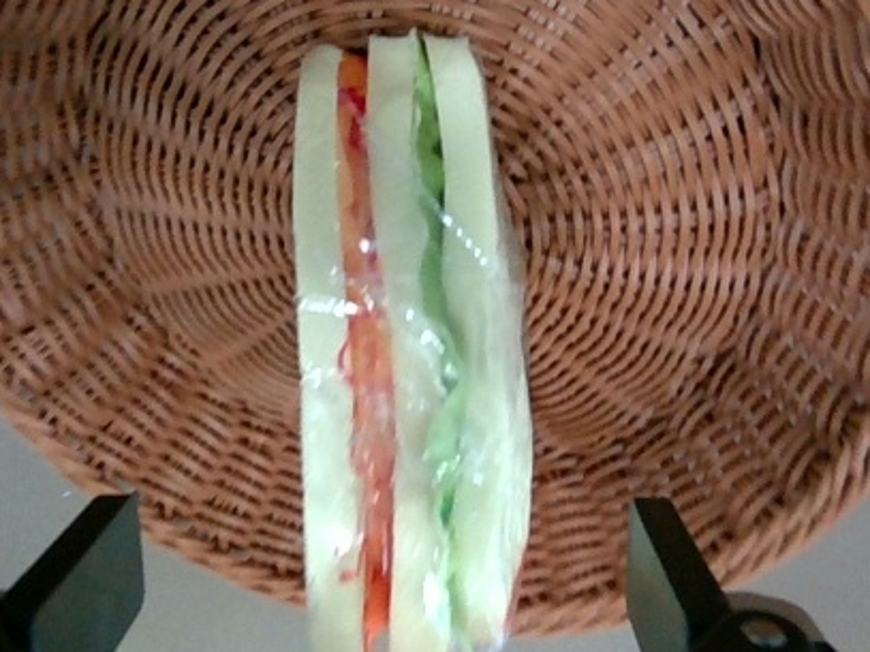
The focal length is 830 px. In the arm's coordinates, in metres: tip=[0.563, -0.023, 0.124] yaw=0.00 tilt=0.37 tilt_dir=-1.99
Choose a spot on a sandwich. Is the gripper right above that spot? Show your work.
Sandwich: at (405, 426)
Where the gripper would land: (417, 413)
Error right in the picture: about -0.002 m
Error up in the picture: about -0.003 m
Picture right, in the arm's axes = (cos(yaw), sin(yaw)) = (cos(0.00), sin(0.00)) = (1.000, 0.000)
Picture up, in the arm's axes = (-sin(yaw), cos(yaw)) = (0.000, 1.000)
Move = error right * picture right + error up * picture up = -0.002 * (1.000, 0.000) + (-0.003) * (0.000, 1.000) = (-0.002, -0.003) m
Target = tip + move = (0.563, -0.023) + (-0.002, -0.003) = (0.561, -0.026) m
Distance to move = sqrt((-0.002)^2 + (-0.003)^2) = 0.004 m
Lined up (within 0.02 m)? 0.004 < 0.02, so yes
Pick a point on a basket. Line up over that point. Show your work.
Basket: at (791, 144)
Where the gripper would land: (417, 413)
Error right in the picture: about 0.091 m
Error up in the picture: about 0.038 m
Picture right, in the arm's axes = (cos(yaw), sin(yaw)) = (cos(0.00), sin(0.00)) = (1.000, 0.000)
Picture up, in the arm's axes = (-sin(yaw), cos(yaw)) = (0.000, 1.000)
Move = error right * picture right + error up * picture up = 0.091 * (1.000, 0.000) + 0.038 * (0.000, 1.000) = (0.091, 0.038) m
Target = tip + move = (0.563, -0.023) + (0.091, 0.038) = (0.654, 0.015) m
Distance to move = sqrt(0.091^2 + 0.038^2) = 0.099 m
Lined up before the move (within 0.02 m)? 0.099 >= 0.02, so no
